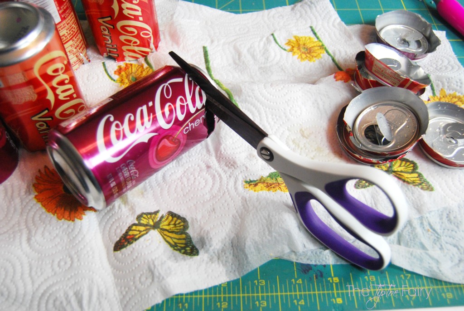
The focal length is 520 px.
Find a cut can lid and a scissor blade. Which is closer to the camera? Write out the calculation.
Cut can lid: pixel (383, 124), depth ≈ 41.3 cm
Scissor blade: pixel (224, 106), depth ≈ 37.0 cm
Comparison: 37.0 < 41.3
Closer: scissor blade
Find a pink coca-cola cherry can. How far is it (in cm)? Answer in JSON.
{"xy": [129, 137], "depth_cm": 34.6}
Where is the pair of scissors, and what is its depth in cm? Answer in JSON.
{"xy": [317, 185], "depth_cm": 32.6}
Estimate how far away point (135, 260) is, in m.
0.361
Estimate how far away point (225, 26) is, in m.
0.494
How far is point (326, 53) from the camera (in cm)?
47.9
